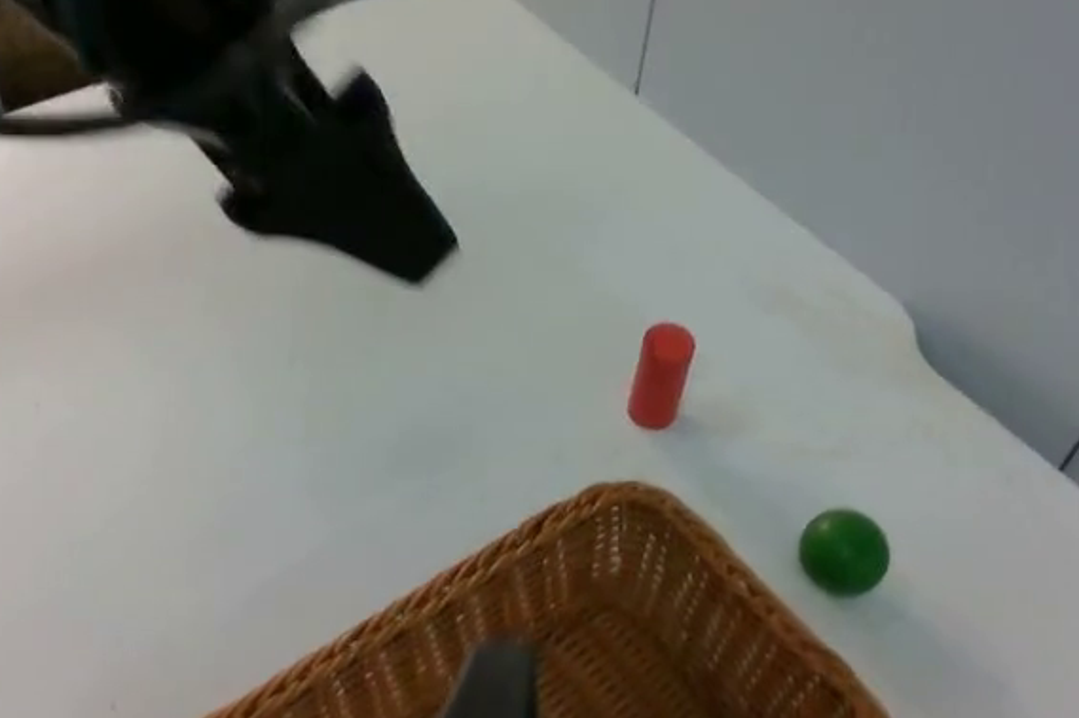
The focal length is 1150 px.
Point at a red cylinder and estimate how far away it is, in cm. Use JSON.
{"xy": [666, 349], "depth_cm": 64.6}
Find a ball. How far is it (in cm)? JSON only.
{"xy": [844, 546], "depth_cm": 59.4}
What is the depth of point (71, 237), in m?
0.748
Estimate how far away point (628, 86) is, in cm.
91.5
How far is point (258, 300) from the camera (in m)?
0.727
